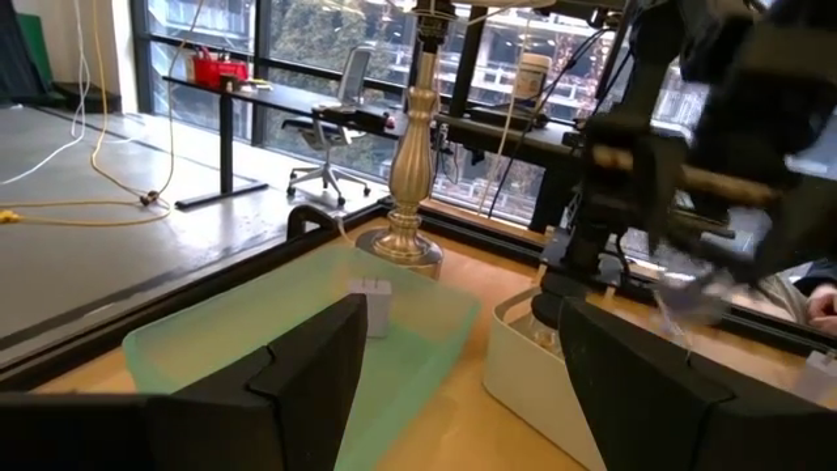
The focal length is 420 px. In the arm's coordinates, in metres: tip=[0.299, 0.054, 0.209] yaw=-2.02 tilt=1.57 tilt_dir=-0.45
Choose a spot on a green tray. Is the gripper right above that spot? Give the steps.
Green tray: at (192, 342)
Spot straight below the gripper: below the picture
Offset right in the picture: about -0.163 m
Offset up in the picture: about 0.195 m
Picture right, in the arm's axes = (cos(yaw), sin(yaw)) = (cos(-2.02), sin(-2.02)) = (-0.434, -0.901)
Picture up, in the arm's axes = (-sin(yaw), cos(yaw)) = (0.901, -0.434)
Move = offset right * picture right + offset up * picture up = -0.163 * (-0.434, -0.901) + 0.195 * (0.901, -0.434) = (0.246, 0.062) m
Target = tip + move = (0.299, 0.054) + (0.246, 0.062) = (0.545, 0.116) m
Length of the move = sqrt(0.246^2 + 0.062^2) = 0.254 m
Lined up (within 0.02 m)? 0.254 >= 0.02, so no
